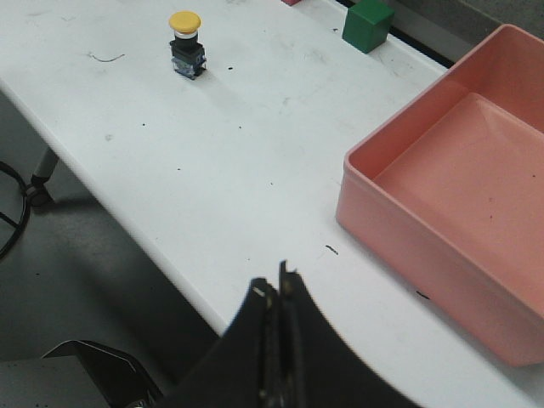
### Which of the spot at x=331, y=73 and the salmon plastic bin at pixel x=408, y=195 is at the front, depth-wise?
the salmon plastic bin at pixel x=408, y=195

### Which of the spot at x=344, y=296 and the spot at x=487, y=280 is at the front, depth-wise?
the spot at x=487, y=280

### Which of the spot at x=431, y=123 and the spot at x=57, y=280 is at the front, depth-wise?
the spot at x=431, y=123

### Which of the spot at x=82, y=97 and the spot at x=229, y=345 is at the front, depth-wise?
the spot at x=229, y=345

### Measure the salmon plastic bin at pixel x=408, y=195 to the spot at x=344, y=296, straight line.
14.6 centimetres

